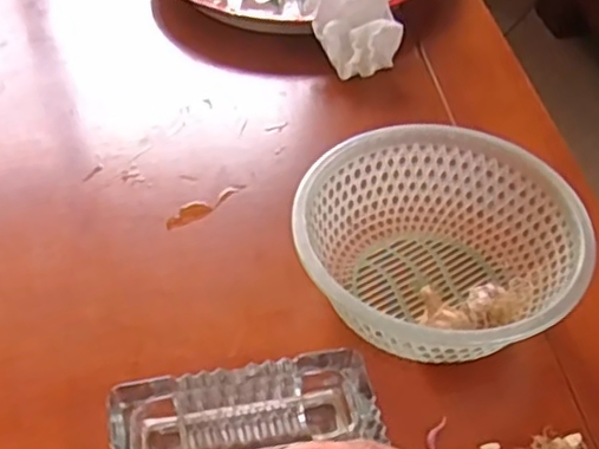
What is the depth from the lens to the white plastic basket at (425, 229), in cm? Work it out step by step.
Opposite edges: (292, 238), (595, 238)
Physical span across the line of sight ≈ 20.0 cm
Apparent span = 595 − 292 = 303 px
Focal length ≈ 750 px
Distance from the camera = focal length × physical span ÷ apparent span = 750 × 20.0 ÷ 303 = 49.5 cm
